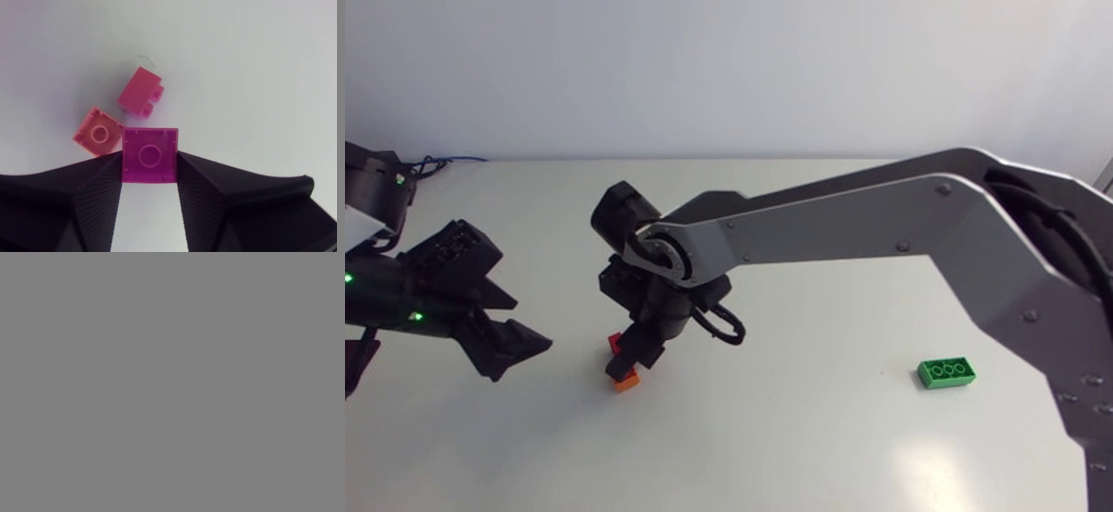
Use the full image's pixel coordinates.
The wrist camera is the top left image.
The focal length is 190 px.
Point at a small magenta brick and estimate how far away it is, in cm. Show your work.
Location: (149, 151)
Endpoints: (148, 183), (150, 128)
Size in pixels = √((150 - 148)² + (183 - 128)²) = 55 px
True size ≈ 3.2 cm
Distance = focal length · true size / size in pixels = 190 · 3.2 / 55 = 11.1 cm
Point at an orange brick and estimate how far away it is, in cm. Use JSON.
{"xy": [98, 132], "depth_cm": 13.7}
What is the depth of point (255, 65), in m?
0.173
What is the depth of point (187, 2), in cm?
18.8
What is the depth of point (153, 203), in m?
0.144
